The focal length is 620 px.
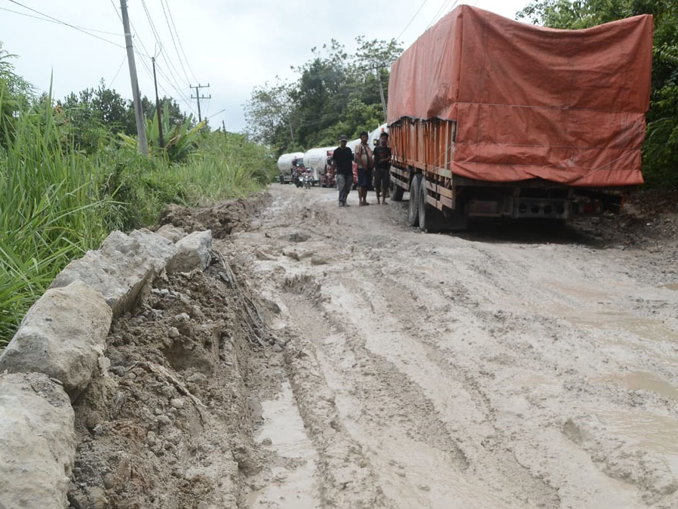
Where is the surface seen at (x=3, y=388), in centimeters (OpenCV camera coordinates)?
(-102, 41, 191)

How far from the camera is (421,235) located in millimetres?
8813

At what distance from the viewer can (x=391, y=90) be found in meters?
15.4

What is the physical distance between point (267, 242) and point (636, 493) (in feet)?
22.0

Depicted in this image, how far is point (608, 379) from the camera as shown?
140 inches

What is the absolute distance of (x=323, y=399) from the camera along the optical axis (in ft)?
11.8

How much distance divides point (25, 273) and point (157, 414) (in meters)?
1.02

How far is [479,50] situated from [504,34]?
390 millimetres

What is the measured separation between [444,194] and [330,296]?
3723 millimetres

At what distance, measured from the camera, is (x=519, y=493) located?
8.43 feet

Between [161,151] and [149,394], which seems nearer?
[149,394]

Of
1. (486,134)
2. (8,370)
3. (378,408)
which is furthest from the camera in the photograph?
(486,134)

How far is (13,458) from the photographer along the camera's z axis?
165 cm

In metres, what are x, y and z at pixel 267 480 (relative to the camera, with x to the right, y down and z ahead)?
(-0.32, 1.01, 2.78)

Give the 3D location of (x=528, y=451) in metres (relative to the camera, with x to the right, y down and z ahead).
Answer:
(0.88, 0.92, 2.86)

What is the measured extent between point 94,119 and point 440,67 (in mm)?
6476

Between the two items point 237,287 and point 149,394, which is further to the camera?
point 237,287

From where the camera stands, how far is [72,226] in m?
4.35

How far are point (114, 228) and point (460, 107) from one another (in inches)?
179

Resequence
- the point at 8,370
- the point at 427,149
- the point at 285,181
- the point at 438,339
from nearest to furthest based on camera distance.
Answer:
the point at 8,370, the point at 438,339, the point at 427,149, the point at 285,181

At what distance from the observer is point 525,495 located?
2552mm

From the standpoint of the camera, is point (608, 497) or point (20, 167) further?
point (20, 167)

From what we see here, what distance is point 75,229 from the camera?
4.36m
